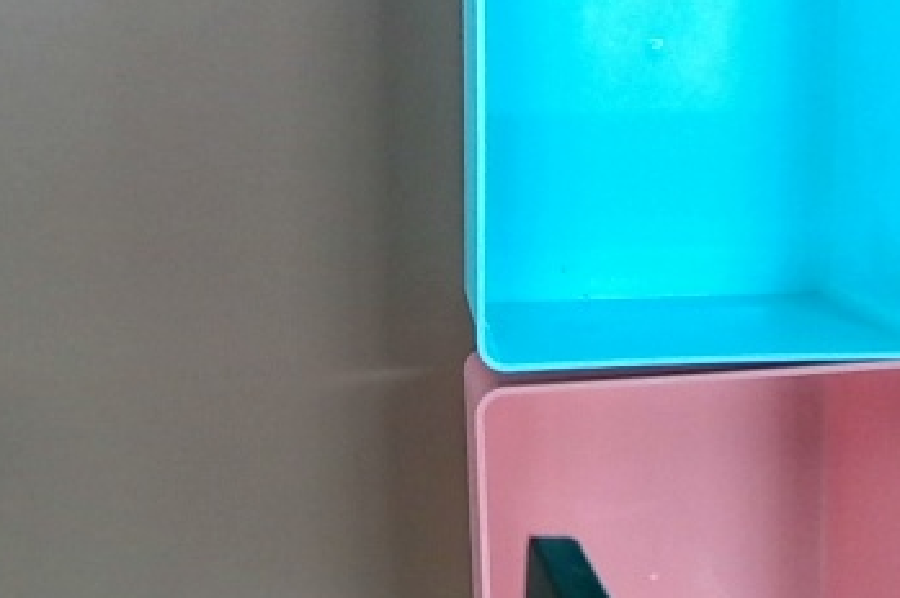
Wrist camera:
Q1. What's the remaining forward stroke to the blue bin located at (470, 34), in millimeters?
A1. 364

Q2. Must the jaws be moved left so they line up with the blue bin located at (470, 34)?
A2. No.

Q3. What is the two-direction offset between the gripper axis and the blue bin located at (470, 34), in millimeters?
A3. 98 to the right; 101 up

